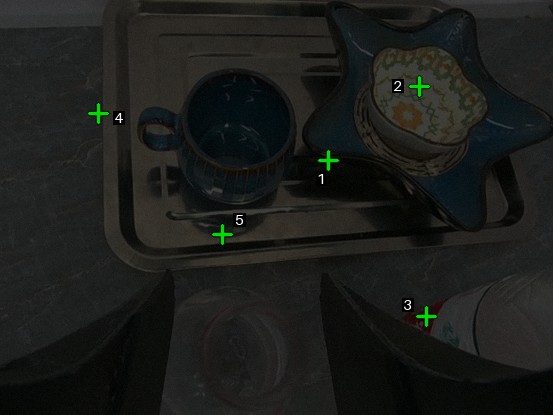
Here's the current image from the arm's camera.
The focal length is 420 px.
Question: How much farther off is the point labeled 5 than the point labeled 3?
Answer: 0.077 m

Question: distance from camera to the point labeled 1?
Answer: 0.350 m

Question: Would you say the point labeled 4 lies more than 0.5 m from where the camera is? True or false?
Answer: False

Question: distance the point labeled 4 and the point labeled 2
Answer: 0.259 m

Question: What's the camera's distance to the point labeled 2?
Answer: 0.347 m

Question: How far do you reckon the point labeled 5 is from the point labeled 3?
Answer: 0.149 m

